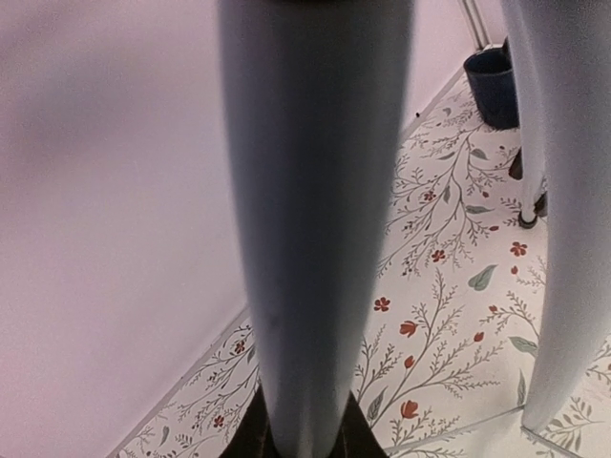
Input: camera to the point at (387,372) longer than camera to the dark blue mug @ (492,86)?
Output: no
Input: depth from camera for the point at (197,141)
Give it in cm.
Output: 33.6 centimeters
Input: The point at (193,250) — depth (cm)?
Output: 36.5 centimeters
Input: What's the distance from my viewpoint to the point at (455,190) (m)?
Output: 0.348 meters
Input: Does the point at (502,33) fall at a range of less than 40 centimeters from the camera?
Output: no
